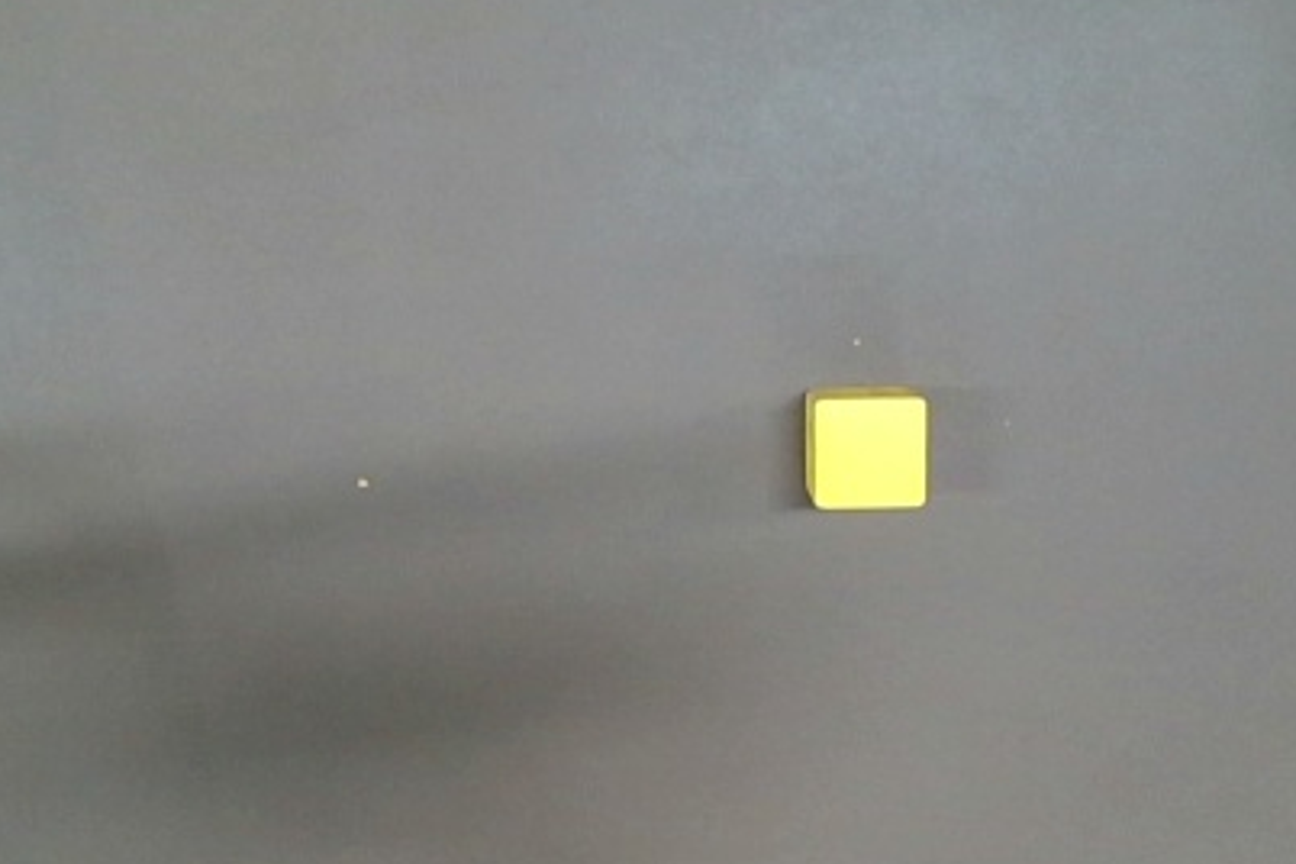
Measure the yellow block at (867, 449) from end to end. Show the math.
Actual size ≈ 5.5 cm
Opposite edges: (804, 449), (930, 449)
Size in the image = 930 - 804 = 126 px
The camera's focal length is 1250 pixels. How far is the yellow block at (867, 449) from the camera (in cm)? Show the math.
Distance = focal length × actual size / size in the image = 1250 × 5.5 / 126 = 54.6 cm
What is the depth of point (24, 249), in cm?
59.0
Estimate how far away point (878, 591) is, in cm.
61.2
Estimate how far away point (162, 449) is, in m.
0.610
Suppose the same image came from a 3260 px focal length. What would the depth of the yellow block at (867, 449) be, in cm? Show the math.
Distance = focal length × actual size / size in the image = 3260 × 5.5 / 126 = 142.3 cm
